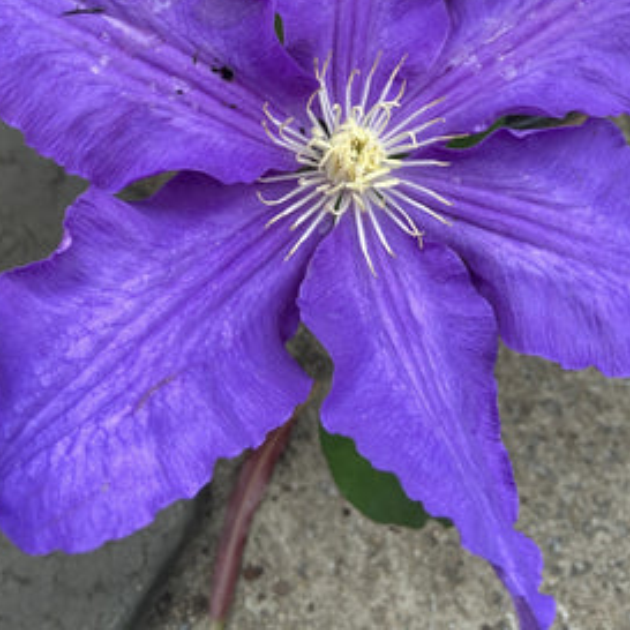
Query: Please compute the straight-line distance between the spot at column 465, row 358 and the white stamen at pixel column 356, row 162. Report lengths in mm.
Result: 40
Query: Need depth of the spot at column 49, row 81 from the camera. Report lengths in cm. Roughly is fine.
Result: 32
